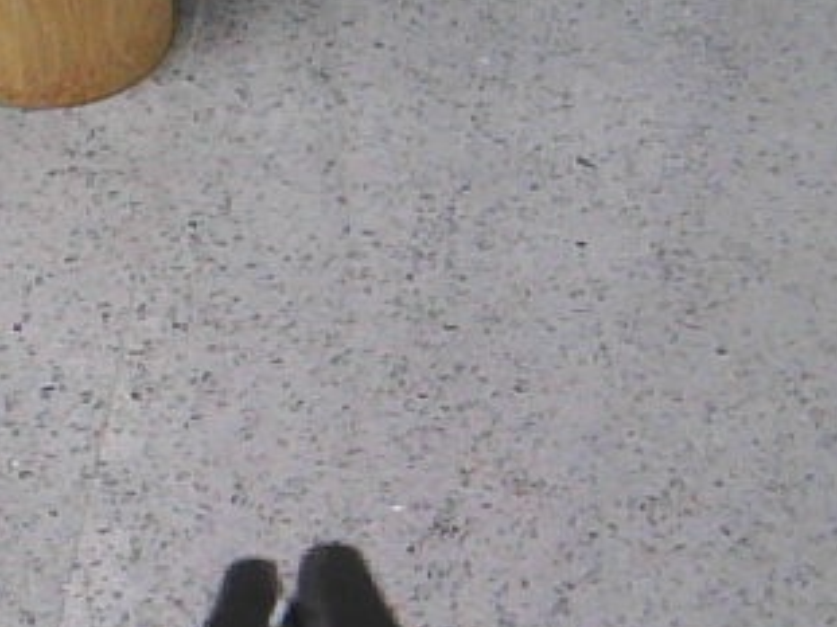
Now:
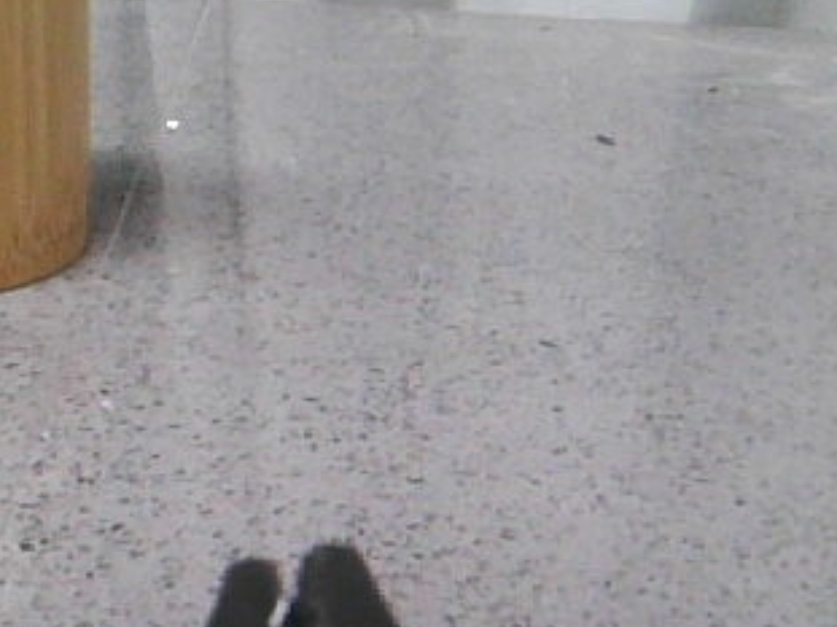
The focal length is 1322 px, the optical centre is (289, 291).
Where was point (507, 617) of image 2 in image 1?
[509, 471]
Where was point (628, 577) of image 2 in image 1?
[613, 431]
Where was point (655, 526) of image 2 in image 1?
[644, 377]
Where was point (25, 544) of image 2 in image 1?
[135, 393]
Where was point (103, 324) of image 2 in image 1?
[190, 140]
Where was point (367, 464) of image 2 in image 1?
[411, 308]
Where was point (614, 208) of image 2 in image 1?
out of view
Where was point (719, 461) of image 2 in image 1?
[713, 304]
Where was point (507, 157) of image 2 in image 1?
out of view
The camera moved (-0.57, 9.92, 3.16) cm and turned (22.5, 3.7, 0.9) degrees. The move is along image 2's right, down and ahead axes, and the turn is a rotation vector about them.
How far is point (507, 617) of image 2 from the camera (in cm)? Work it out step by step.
Match in image 1: (509, 471)
Lens distortion: small
Without the rotation = (509, 471) rotated by (-22.5, -3.7, -0.9) degrees = (454, 1054)
Parallax in y = 1054 - 617 = 437 px
Pixels from centre = 1054 - 291 = 763 px
Depth = (focal length * move down - pixels from centre * move ahead) / parallax = (1322 * 9.92 - 763 * 3.16) / 437 = (13114.24 - 2411.08) / 437 = 10703.16 / 437 = 24.5 cm
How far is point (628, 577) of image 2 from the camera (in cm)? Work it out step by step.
Match in image 1: (613, 431)
Lens distortion: small
Without the rotation = (613, 431) rotated by (-22.5, -3.7, -0.9) degrees = (565, 998)
Parallax in y = 998 - 577 = 421 px
Pixels from centre = 998 - 291 = 707 px
Depth = (focal length * move down - pixels from centre * move ahead) / parallax = (1322 * 9.92 - 707 * 3.16) / 421 = (13114.24 - 2234.12) / 421 = 10880.12 / 421 = 25.8 cm
